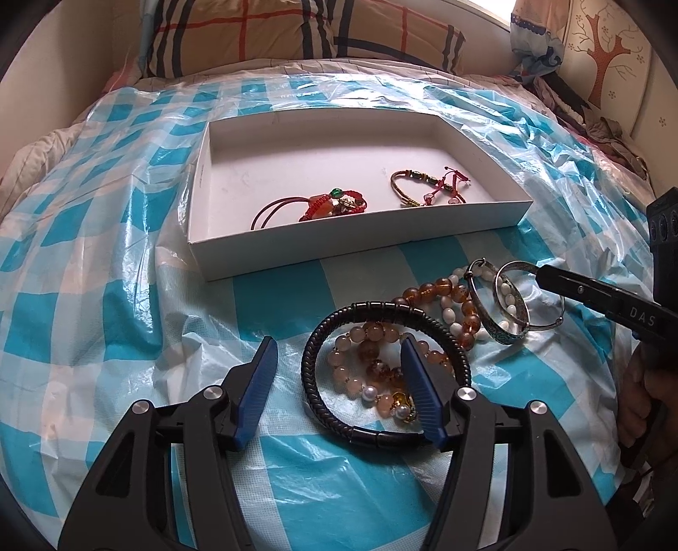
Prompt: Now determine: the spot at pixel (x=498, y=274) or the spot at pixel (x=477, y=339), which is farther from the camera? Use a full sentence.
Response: Of the spot at pixel (x=498, y=274) and the spot at pixel (x=477, y=339), the one with the larger depth is the spot at pixel (x=498, y=274).

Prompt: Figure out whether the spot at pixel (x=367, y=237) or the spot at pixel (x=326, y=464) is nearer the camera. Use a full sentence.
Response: From the camera's viewpoint, the closer of the spot at pixel (x=326, y=464) and the spot at pixel (x=367, y=237) is the spot at pixel (x=326, y=464).

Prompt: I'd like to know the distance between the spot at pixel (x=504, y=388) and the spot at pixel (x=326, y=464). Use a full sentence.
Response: The actual distance between the spot at pixel (x=504, y=388) and the spot at pixel (x=326, y=464) is close to 104 millimeters.

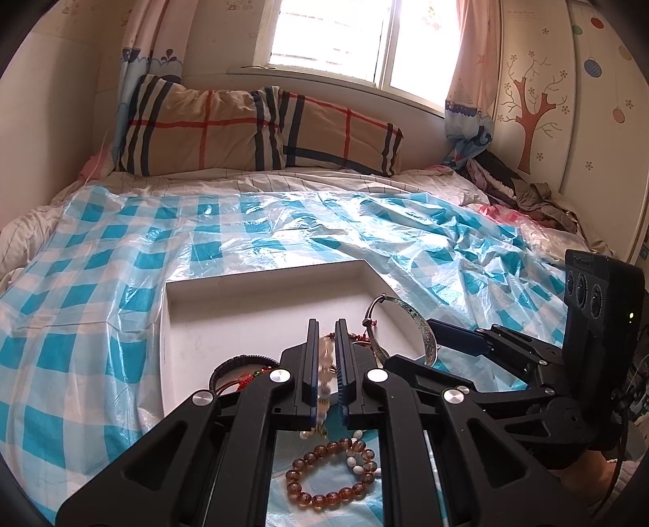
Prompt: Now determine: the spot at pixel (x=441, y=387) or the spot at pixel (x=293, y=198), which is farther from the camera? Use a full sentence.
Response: Of the spot at pixel (x=441, y=387) and the spot at pixel (x=293, y=198), the one with the larger depth is the spot at pixel (x=293, y=198).

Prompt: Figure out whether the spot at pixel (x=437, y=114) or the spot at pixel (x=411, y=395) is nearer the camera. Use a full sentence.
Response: From the camera's viewpoint, the closer of the spot at pixel (x=411, y=395) and the spot at pixel (x=437, y=114) is the spot at pixel (x=411, y=395).

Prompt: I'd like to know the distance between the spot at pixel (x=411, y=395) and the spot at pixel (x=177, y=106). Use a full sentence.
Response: The actual distance between the spot at pixel (x=411, y=395) and the spot at pixel (x=177, y=106) is close to 980 millimeters.

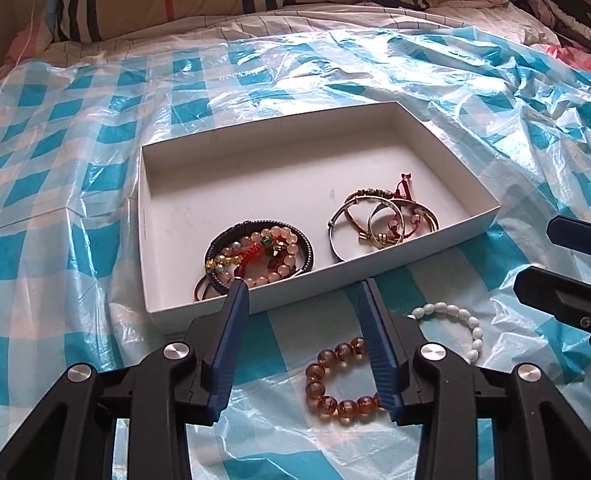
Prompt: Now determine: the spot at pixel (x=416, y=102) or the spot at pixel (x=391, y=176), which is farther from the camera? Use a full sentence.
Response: Of the spot at pixel (x=416, y=102) and the spot at pixel (x=391, y=176), the one with the larger depth is the spot at pixel (x=416, y=102).

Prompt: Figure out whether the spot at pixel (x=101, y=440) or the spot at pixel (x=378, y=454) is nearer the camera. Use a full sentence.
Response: From the camera's viewpoint, the closer of the spot at pixel (x=378, y=454) and the spot at pixel (x=101, y=440) is the spot at pixel (x=101, y=440).

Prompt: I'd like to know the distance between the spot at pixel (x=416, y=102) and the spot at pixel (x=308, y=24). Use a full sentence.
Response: The actual distance between the spot at pixel (x=416, y=102) and the spot at pixel (x=308, y=24) is close to 454 millimeters.

